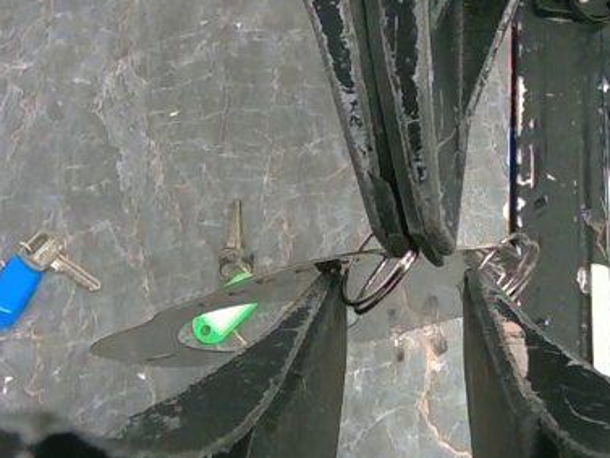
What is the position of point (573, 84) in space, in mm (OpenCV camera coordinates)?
(187, -100, 463)

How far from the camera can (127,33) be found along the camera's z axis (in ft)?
1.632

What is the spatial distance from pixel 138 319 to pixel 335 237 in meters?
0.126

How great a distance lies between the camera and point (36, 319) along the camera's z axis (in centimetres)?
43.8

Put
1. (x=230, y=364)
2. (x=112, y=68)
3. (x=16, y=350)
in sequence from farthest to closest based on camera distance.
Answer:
(x=112, y=68), (x=16, y=350), (x=230, y=364)

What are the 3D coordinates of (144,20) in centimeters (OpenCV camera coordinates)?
(-10.9, -14.5, 50.0)

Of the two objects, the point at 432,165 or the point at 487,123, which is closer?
the point at 432,165

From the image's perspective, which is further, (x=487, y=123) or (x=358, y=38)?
(x=487, y=123)

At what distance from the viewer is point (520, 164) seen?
0.447 meters

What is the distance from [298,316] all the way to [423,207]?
27 mm

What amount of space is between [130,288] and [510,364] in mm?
373

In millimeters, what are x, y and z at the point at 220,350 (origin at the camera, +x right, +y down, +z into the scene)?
(-46, 69, 416)

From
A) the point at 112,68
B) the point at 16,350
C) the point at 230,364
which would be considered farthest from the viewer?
the point at 112,68

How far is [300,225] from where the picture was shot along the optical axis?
1.461 feet

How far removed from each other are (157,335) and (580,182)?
0.917 feet

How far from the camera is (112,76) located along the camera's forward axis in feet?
1.597

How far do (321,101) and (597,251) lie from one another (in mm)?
207

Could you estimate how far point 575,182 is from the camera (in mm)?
441

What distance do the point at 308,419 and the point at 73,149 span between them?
1.346 feet

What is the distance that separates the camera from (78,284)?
0.443 metres

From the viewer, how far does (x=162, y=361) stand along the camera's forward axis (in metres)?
0.418

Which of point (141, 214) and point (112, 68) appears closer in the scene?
point (141, 214)

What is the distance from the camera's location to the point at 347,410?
408 millimetres
